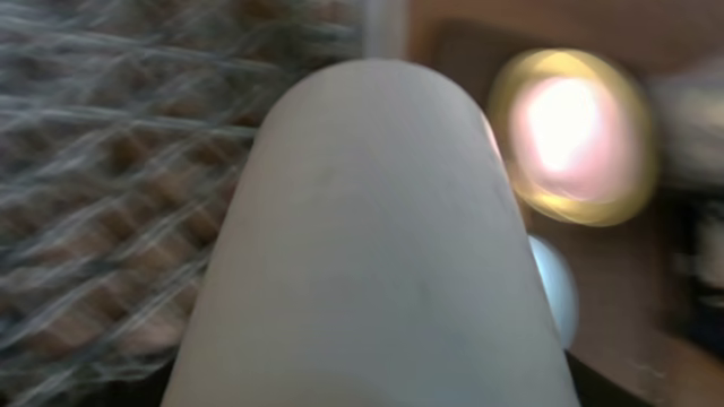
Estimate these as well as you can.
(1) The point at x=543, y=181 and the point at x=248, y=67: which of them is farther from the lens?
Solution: The point at x=543, y=181
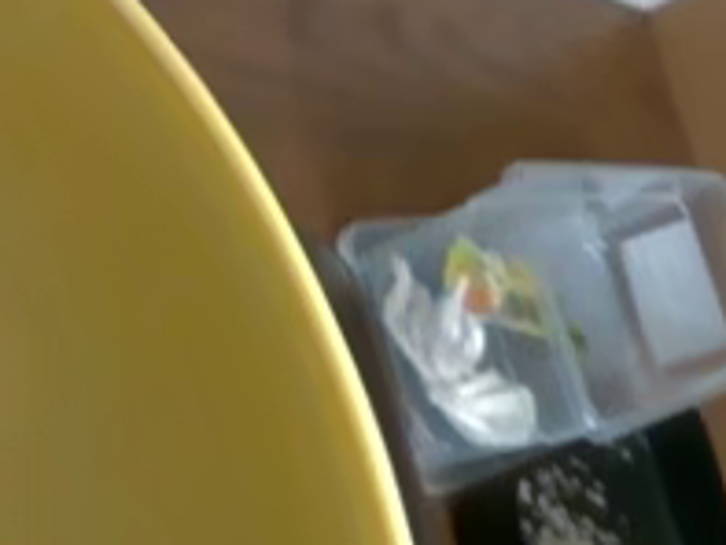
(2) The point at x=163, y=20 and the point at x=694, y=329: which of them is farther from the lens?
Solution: The point at x=694, y=329
